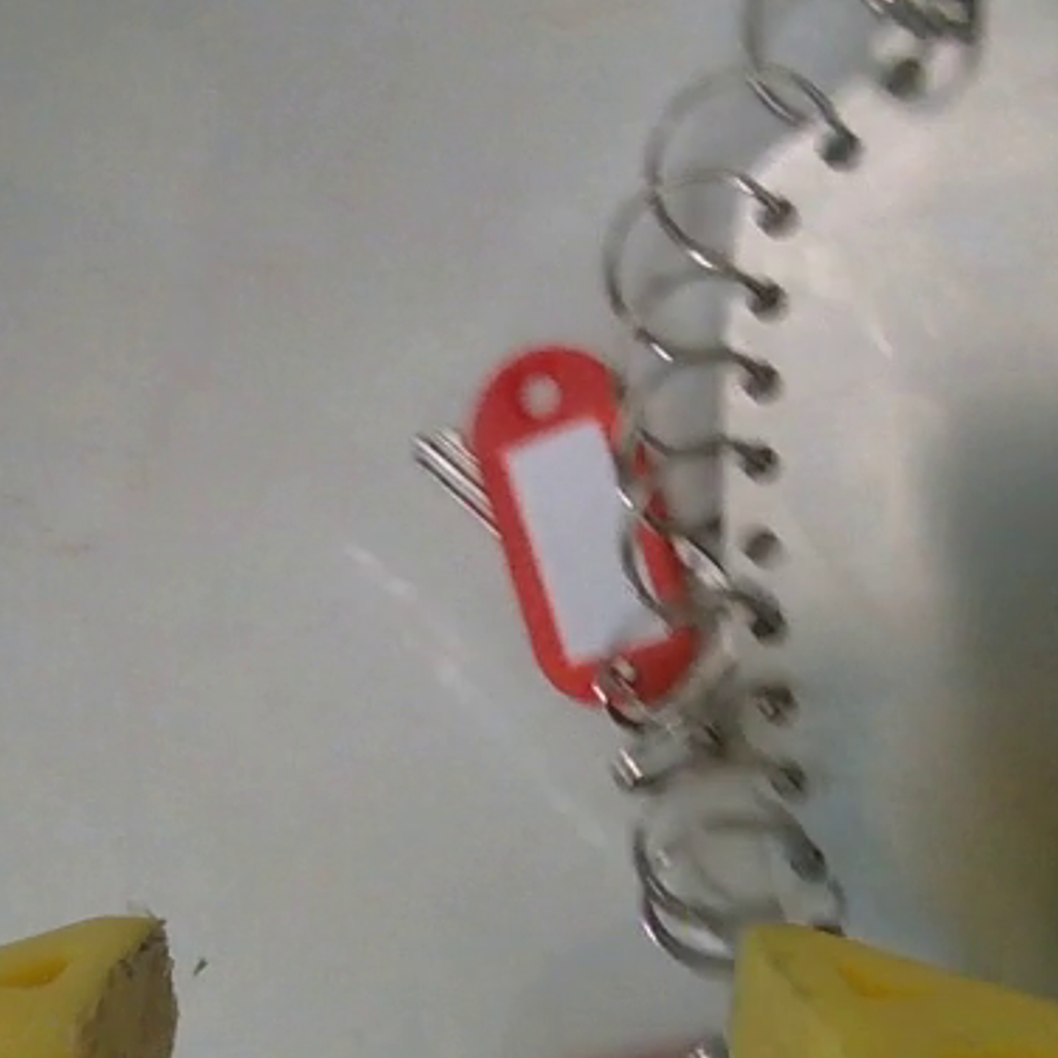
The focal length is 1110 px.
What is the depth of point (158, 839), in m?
0.189
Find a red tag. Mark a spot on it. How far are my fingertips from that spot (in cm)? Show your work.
Where the fingertips would meet: pixel (452, 972), depth ≈ 9.4 cm
Red tag: pixel (544, 420), depth ≈ 14.9 cm
Ahead = object depth − fingertip depth = 14.9 − 9.4 = 5.5 cm
Right of the fingertips ≈ 1.3 cm
Down from the fingertips ≈ -5.5 cm
Total distance = √(ahead² + right² + down²) = √(5.5² + 1.3² + (-5.5)²) = 7.9 cm
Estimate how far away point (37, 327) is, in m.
0.194
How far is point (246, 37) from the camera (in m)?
0.169
